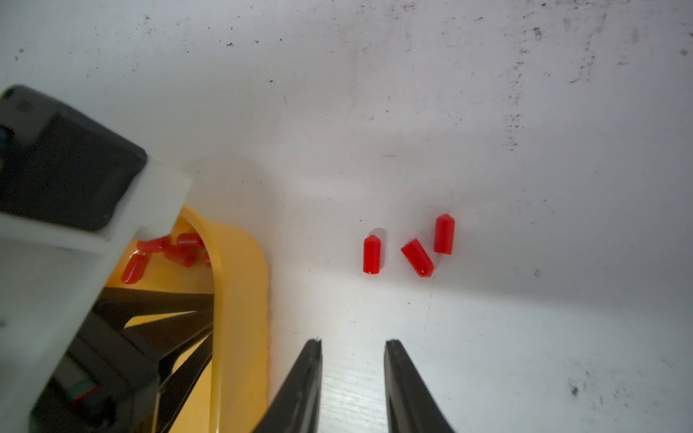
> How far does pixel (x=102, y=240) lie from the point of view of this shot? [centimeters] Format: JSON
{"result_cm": 8.4}
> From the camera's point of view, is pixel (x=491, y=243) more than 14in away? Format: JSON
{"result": false}
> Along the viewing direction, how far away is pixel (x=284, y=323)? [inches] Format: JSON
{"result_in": 7.0}
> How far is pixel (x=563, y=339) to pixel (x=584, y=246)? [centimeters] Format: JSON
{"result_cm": 5.4}
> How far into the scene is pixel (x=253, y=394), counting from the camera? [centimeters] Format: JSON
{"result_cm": 15.1}
